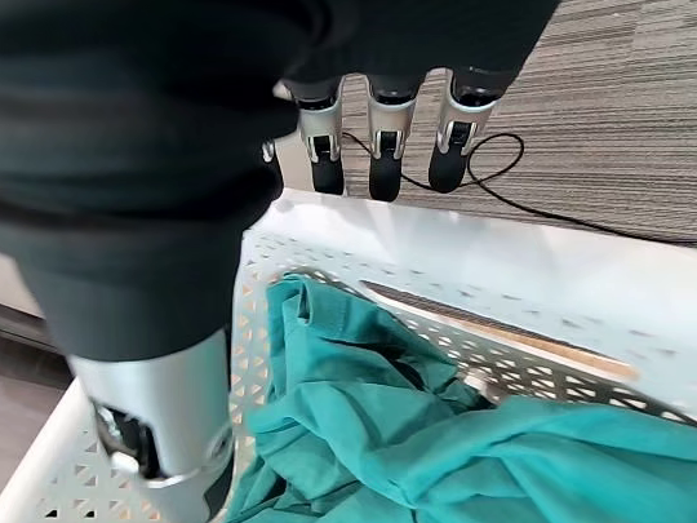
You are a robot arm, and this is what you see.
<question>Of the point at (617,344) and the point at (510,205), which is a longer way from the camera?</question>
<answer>the point at (510,205)</answer>
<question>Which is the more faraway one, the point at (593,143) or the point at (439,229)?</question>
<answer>the point at (593,143)</answer>
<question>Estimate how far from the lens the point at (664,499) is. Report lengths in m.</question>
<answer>0.110 metres</answer>
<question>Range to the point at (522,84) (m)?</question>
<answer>0.870 metres</answer>
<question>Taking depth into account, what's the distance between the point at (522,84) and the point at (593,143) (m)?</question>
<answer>0.223 metres</answer>
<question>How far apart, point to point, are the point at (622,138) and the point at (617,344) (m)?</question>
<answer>0.739 metres</answer>
